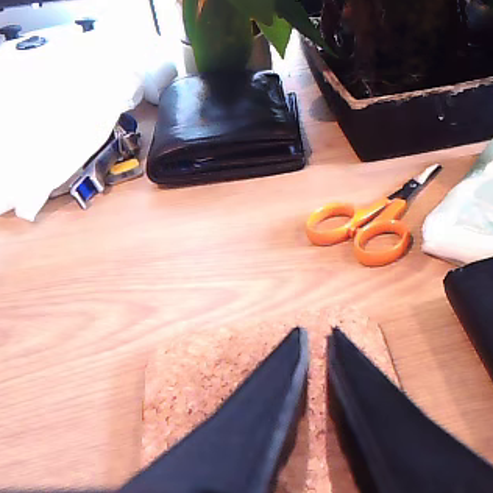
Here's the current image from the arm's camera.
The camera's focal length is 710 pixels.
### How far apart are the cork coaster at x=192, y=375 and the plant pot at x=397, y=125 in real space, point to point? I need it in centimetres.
distance from the cork coaster at x=192, y=375 to the plant pot at x=397, y=125 is roughly 19.5 cm

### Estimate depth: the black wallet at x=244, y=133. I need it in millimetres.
The black wallet at x=244, y=133 sits 423 mm from the camera.

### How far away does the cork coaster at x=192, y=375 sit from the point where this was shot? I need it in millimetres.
The cork coaster at x=192, y=375 sits 289 mm from the camera.

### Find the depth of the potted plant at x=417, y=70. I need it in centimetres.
Looking through the camera, the potted plant at x=417, y=70 is about 48.3 cm away.

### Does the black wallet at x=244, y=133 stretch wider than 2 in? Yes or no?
yes

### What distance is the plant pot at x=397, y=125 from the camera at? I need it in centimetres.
Relative to the camera, the plant pot at x=397, y=125 sits at a depth of 41.3 cm.

